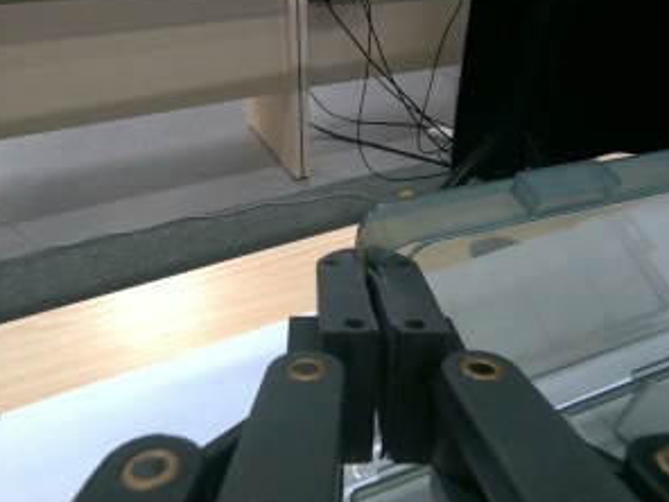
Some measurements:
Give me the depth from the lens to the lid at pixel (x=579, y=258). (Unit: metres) approx. 0.17 meters
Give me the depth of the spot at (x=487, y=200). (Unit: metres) approx. 0.13 meters
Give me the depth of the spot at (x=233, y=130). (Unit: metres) approx. 2.11 meters
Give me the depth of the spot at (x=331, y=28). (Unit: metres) approx. 1.50 meters
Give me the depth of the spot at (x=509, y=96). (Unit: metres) approx. 1.29 meters
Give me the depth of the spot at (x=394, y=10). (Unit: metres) approx. 1.54 meters
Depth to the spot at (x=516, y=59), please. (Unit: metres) approx. 1.23 meters
